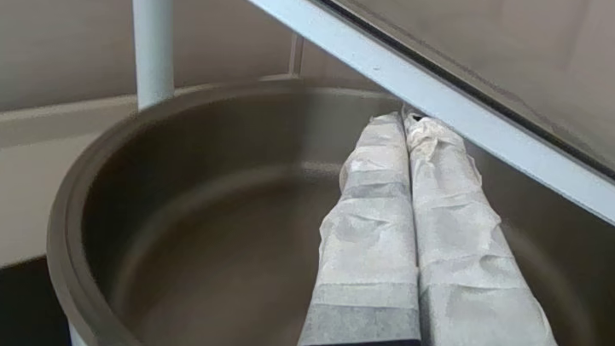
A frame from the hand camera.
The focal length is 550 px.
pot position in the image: (95, 307)
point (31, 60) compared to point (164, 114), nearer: Point (164, 114)
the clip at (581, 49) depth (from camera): Not found
